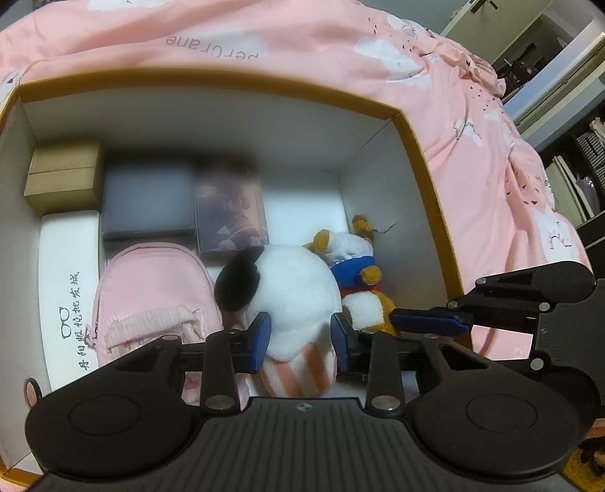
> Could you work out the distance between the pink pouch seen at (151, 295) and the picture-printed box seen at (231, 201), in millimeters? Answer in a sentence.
Measured in 3D, the distance from the pink pouch seen at (151, 295) to the picture-printed box seen at (231, 201) is 103 millimeters.
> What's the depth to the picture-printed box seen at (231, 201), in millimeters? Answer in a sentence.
Measured from the camera, the picture-printed box seen at (231, 201) is 219 millimeters away.
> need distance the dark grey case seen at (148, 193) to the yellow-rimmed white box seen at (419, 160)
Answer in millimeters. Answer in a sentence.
In the real scene, the dark grey case seen at (148, 193) and the yellow-rimmed white box seen at (419, 160) are separated by 209 millimeters, point to point.
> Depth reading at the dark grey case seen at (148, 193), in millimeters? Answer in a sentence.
The dark grey case seen at (148, 193) is at a depth of 181 millimeters.
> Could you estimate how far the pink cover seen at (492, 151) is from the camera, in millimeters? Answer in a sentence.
The z-distance from the camera to the pink cover seen at (492, 151) is 517 millimeters.
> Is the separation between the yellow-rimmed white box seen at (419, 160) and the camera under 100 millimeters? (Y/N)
N
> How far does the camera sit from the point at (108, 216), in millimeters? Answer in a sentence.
The z-distance from the camera to the point at (108, 216) is 163 millimeters.
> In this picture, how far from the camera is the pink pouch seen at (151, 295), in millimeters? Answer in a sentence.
The range from the camera to the pink pouch seen at (151, 295) is 145 millimeters.
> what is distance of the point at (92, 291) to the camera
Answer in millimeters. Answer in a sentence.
Measured from the camera, the point at (92, 291) is 149 millimeters away.
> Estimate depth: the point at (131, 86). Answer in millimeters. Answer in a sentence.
The distance from the camera to the point at (131, 86) is 127 millimeters.
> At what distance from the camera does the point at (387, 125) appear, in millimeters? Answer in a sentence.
The z-distance from the camera to the point at (387, 125) is 225 millimeters.
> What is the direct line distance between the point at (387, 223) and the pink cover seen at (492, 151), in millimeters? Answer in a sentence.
A string stretched from the point at (387, 223) to the pink cover seen at (492, 151) would measure 498 millimeters.
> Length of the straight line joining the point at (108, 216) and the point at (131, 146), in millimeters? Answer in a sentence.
The real-world distance between the point at (108, 216) and the point at (131, 146) is approximately 59 millimeters.
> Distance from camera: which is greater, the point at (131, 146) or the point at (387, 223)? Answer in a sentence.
Between the point at (131, 146) and the point at (387, 223), the more distant from the lens is the point at (387, 223).
